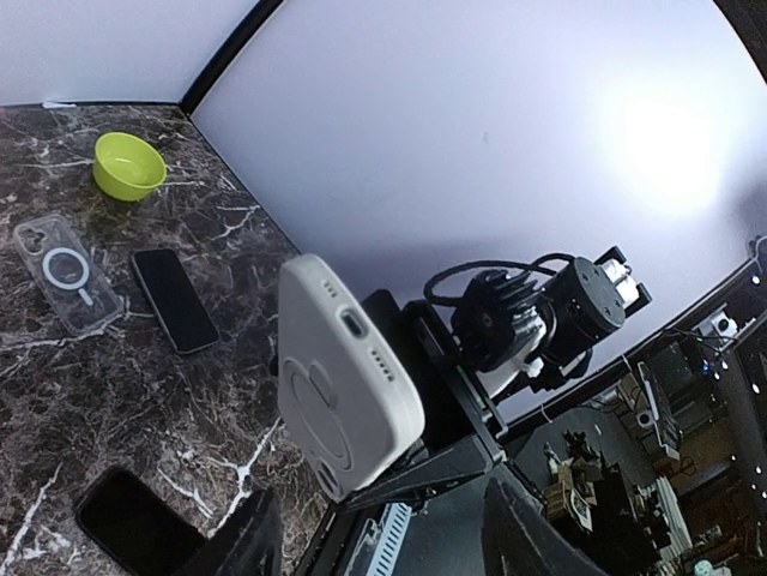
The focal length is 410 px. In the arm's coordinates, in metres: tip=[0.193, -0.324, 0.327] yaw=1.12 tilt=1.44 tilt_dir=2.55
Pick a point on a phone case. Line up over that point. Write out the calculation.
Phone case: pixel (60, 264)
Going straight down, the gripper lands: below the picture
Offset right in the picture ≈ -0.187 m
Offset up in the picture ≈ 0.269 m
Picture right, in the arm's axes = (cos(yaw), sin(yaw)) = (cos(1.12), sin(1.12)) = (0.436, 0.900)
Picture up, in the arm's axes = (-sin(yaw), cos(yaw)) = (-0.900, 0.436)
Move = offset right × picture right + offset up × picture up = -0.187 × (0.436, 0.900) + 0.269 × (-0.900, 0.436) = (-0.324, -0.051) m
New position = tip + move = (0.193, -0.324) + (-0.324, -0.051) = (-0.131, -0.375) m
Distance to move = √((-0.324)² + (-0.051)²) = 0.328 m
Lined up before the move (within 0.02 m)? 0.328 ≥ 0.02, so no
